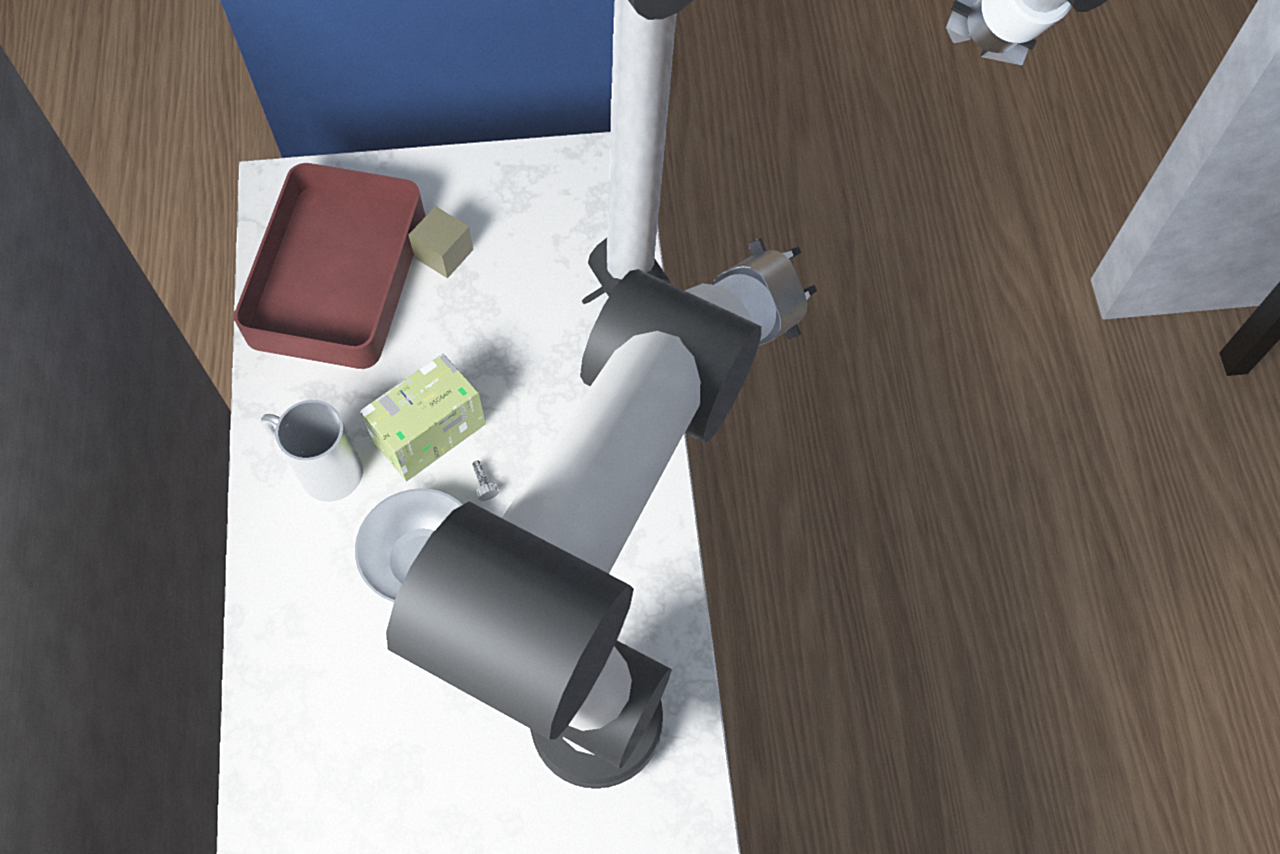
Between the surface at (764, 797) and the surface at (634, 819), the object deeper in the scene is the surface at (764, 797).
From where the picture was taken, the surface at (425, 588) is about 0.75 m away.
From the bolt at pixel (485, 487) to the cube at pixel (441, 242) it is 0.31 m.
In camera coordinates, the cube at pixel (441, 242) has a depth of 1.53 m.
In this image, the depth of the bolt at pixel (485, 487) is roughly 1.43 m.
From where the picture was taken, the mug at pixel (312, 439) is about 1.44 m away.
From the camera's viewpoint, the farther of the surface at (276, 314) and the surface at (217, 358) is the surface at (217, 358).
